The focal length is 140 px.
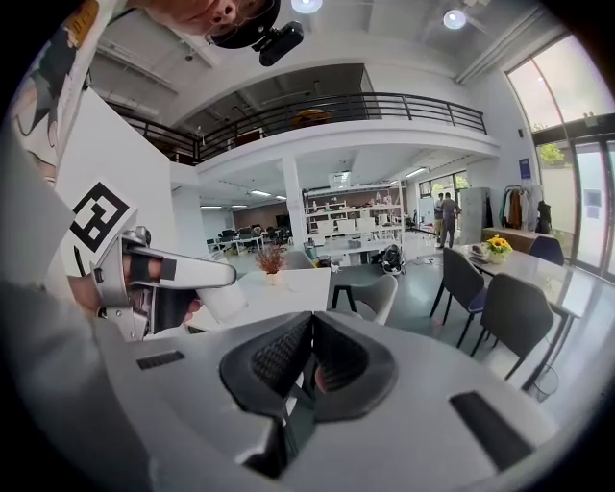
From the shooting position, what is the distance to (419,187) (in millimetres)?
4772

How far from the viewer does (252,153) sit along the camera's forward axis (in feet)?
8.49

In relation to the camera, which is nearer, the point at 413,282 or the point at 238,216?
the point at 413,282

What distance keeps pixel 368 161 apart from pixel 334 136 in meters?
1.80

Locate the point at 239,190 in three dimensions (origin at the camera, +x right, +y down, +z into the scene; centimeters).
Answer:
(-249.0, -182.6, 473.9)

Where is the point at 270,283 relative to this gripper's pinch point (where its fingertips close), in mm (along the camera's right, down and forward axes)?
(-239, 210, 771)

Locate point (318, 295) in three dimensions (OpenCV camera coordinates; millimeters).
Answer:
(44, 271, 711)

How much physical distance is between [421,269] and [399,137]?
7.988 feet

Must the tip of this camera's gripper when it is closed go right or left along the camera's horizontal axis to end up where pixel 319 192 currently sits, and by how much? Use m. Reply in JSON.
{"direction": "right", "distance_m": 0.191}

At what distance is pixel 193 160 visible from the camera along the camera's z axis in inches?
114.51

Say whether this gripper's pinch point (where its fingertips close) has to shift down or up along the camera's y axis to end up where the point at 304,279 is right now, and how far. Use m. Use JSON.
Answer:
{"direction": "down", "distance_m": 0.187}

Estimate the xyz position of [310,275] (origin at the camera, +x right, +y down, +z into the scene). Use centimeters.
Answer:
(0.7, 22.7, 97.6)

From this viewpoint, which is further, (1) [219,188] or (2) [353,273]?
(1) [219,188]

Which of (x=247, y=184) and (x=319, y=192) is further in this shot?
(x=247, y=184)

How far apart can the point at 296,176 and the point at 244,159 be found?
46.96 inches

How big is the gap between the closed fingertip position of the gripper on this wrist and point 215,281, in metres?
0.09

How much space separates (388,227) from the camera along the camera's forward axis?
2.59 meters

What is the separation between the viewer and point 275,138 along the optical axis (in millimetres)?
2400

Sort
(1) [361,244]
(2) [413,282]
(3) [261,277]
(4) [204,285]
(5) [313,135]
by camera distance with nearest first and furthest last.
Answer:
(4) [204,285] → (3) [261,277] → (2) [413,282] → (5) [313,135] → (1) [361,244]

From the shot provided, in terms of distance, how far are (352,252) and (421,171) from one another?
145.32 inches

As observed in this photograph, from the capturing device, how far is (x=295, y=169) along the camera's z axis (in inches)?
102.85

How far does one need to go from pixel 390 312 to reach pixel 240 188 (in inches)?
211.37

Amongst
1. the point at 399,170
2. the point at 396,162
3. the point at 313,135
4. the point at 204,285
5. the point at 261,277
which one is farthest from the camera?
the point at 399,170

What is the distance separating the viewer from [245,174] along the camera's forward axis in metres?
3.65

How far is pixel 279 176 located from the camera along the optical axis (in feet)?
14.29

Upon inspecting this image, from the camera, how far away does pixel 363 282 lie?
2154 mm

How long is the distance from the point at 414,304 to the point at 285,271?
1555mm
